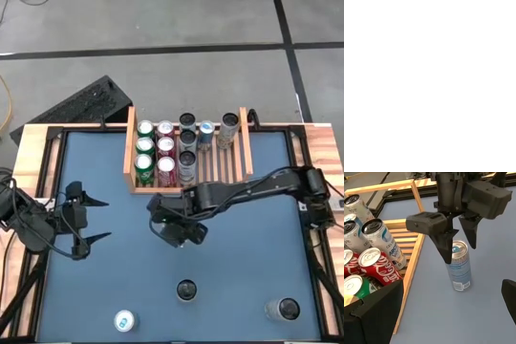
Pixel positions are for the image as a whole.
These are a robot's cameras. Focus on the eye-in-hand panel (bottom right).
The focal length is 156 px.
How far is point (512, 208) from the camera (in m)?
0.536
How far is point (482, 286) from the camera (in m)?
0.375
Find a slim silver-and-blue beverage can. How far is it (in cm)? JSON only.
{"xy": [458, 265], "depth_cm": 30.2}
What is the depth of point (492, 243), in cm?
45.6
